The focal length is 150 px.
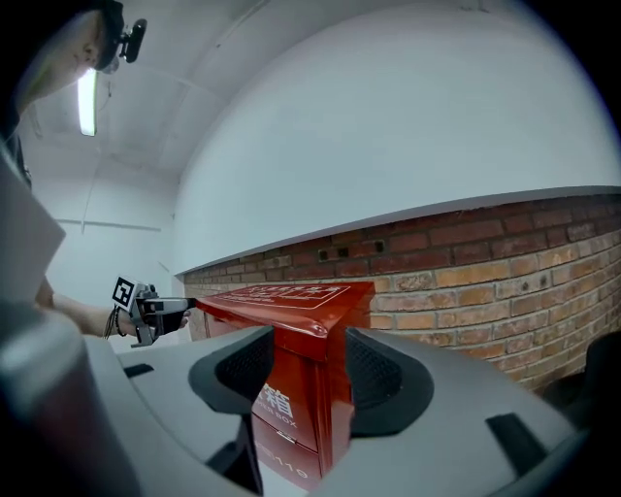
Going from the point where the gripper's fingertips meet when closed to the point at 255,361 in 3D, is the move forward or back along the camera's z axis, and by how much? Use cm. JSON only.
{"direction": "back", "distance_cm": 3.6}

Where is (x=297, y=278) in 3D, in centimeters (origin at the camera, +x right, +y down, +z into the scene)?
(-5.2, 11.4, 59.3)

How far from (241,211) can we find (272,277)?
340mm

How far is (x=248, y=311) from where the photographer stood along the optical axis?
0.145 metres

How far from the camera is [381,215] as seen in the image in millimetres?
310

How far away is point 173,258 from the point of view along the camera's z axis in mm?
1716

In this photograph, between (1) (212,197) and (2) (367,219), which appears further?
(1) (212,197)

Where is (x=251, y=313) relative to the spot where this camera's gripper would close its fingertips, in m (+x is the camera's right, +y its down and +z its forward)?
(-0.054, 0.013, 0.034)

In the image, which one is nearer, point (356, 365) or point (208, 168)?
point (356, 365)

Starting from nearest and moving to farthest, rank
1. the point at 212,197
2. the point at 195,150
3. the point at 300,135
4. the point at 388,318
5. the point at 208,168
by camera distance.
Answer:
the point at 388,318
the point at 300,135
the point at 212,197
the point at 208,168
the point at 195,150

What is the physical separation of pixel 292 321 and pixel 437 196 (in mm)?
351

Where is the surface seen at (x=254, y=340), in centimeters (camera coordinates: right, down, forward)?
(-3.2, 5.1, 7.3)

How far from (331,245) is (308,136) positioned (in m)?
0.393

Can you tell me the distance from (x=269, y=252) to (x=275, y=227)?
0.241m

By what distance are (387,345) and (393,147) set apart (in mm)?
410

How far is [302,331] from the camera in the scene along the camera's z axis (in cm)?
11.7

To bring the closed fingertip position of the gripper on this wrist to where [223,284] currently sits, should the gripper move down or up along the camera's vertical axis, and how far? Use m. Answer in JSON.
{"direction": "down", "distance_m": 0.199}

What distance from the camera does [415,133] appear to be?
25.5 centimetres

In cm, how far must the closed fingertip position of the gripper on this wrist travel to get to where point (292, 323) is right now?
1.9

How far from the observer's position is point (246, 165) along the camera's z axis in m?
0.633

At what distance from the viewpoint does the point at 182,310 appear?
0.232 meters

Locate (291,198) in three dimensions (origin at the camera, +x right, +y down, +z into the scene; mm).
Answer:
(-60, -166, 453)

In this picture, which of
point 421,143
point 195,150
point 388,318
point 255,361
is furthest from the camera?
point 195,150

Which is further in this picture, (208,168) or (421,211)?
(208,168)

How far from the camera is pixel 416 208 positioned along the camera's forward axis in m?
0.268

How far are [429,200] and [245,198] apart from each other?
659 millimetres

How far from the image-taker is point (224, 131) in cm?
92.6
